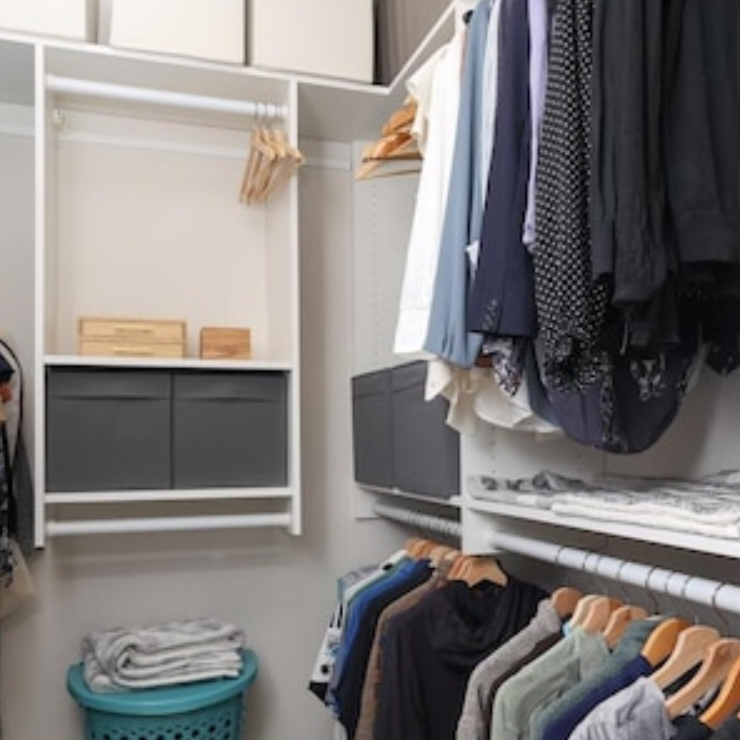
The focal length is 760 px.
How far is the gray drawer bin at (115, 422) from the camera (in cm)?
185.8
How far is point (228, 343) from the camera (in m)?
2.094
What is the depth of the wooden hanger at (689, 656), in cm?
115.6
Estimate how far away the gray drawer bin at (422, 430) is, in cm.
183.2
